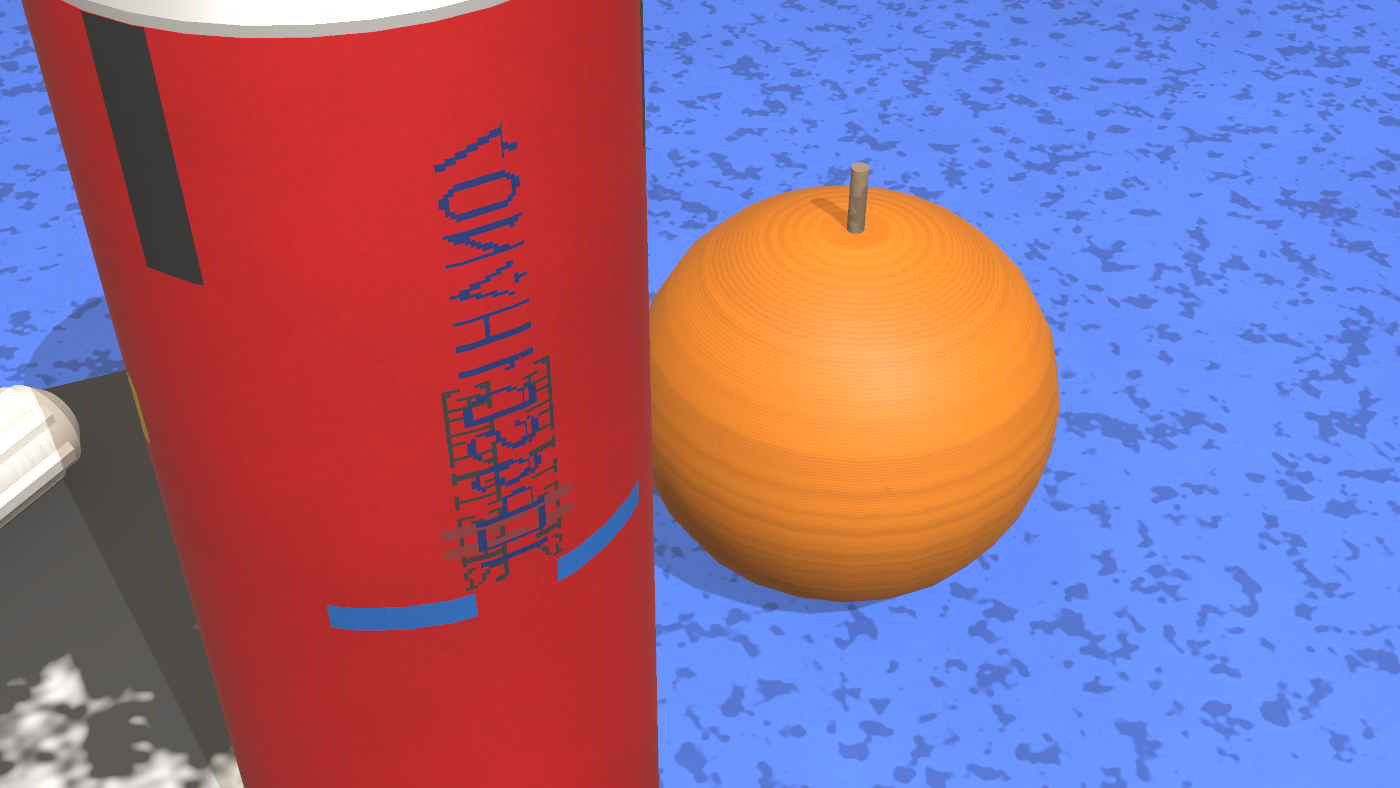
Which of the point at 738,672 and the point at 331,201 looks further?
the point at 738,672

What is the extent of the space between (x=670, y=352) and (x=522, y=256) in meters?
0.094

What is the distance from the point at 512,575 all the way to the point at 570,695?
0.89 inches

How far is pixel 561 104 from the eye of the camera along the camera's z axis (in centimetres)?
13.2

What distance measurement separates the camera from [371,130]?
124mm

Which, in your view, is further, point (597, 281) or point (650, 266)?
point (650, 266)

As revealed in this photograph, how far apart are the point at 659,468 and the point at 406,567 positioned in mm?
86

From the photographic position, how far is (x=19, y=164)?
1.169 feet

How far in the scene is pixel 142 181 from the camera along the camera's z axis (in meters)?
0.130

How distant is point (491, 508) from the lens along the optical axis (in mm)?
152

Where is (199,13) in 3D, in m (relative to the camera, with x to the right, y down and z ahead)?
(-0.037, -0.028, 0.118)

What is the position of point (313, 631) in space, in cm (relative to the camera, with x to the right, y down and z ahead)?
(-3.8, 2.3, 15.9)

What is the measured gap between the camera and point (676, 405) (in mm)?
228

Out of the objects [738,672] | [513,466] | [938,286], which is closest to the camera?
[513,466]

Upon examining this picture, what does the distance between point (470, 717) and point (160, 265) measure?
0.059 m

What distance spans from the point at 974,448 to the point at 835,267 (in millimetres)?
31

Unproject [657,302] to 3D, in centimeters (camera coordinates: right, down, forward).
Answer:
(-0.6, -1.4, 24.1)

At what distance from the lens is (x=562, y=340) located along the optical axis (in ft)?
0.478

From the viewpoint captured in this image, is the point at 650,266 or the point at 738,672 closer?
the point at 738,672

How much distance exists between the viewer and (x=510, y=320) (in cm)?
14.0

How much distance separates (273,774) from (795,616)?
96 mm

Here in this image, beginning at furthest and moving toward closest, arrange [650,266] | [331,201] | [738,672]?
1. [650,266]
2. [738,672]
3. [331,201]

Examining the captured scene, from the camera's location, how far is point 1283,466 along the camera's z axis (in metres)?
0.280
